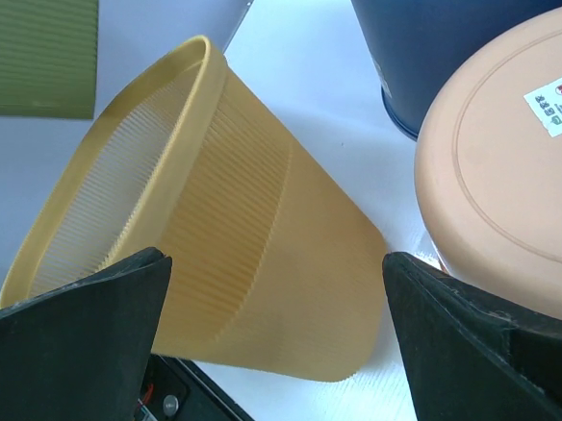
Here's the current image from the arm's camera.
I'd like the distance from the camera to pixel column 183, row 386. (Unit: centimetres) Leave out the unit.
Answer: 57.7
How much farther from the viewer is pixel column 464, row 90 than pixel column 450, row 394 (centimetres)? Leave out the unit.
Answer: 15.6
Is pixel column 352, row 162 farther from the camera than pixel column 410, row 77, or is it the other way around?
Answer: pixel column 352, row 162
